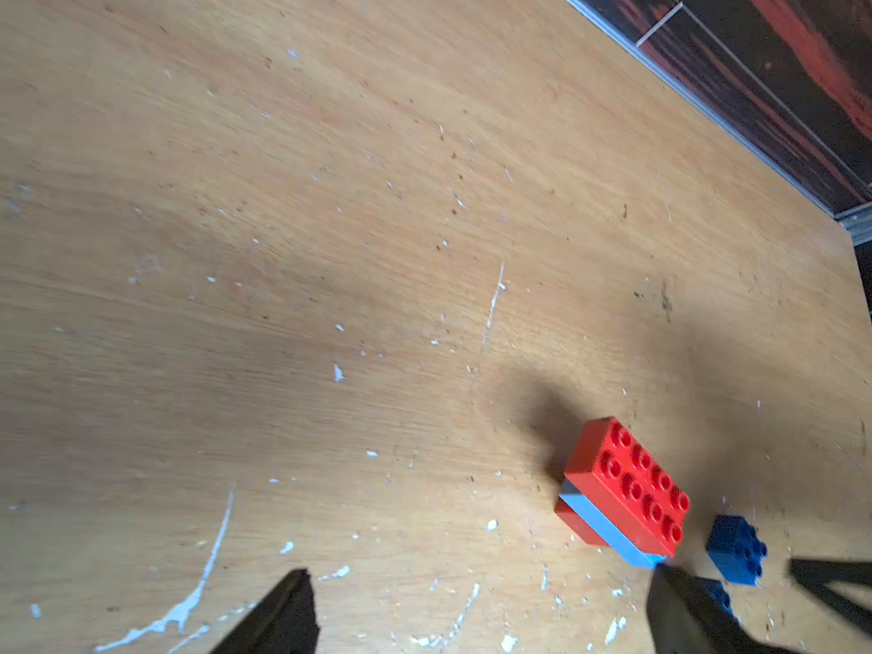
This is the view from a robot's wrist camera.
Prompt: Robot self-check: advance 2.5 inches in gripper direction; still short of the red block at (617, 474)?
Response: yep

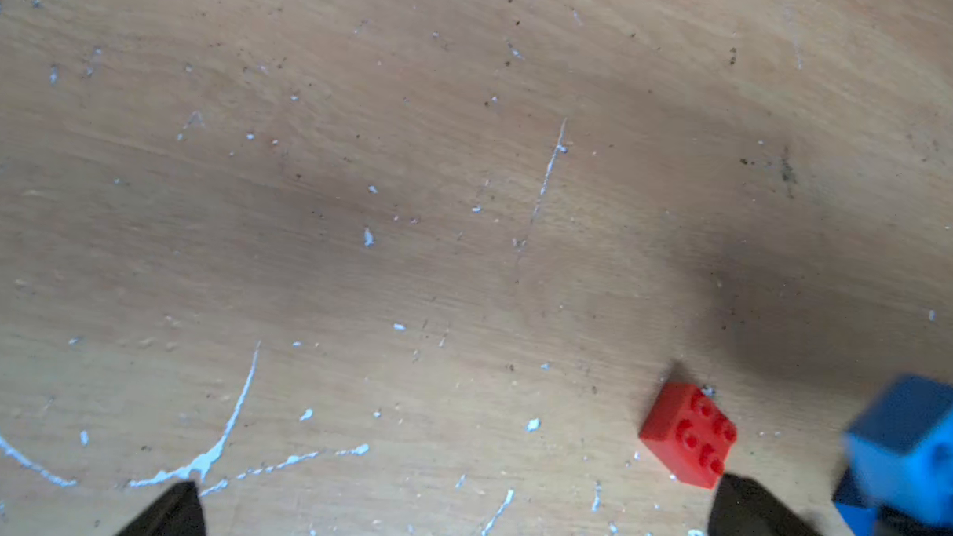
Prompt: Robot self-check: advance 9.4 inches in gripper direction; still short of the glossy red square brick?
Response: nope

